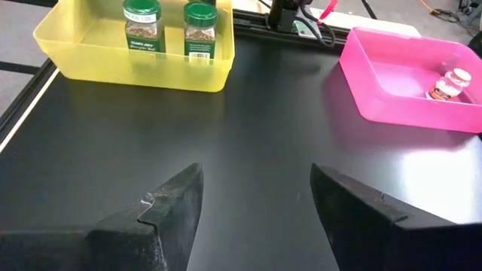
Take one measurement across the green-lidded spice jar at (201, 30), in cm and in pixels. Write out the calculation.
Actual size: about 4.1 cm
Edges: (184, 30), (215, 30)
Size in pixels = 215 - 184 = 31 px
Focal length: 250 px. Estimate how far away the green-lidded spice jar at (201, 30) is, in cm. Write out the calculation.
Depth = focal length * actual size / size in pixels = 250 * 4.1 / 31 = 33.1 cm
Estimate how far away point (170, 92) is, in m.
0.369
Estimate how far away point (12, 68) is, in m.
1.389
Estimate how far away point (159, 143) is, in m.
0.312
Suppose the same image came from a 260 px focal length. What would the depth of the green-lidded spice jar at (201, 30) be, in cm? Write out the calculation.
Depth = focal length * actual size / size in pixels = 260 * 4.1 / 31 = 34.4 cm
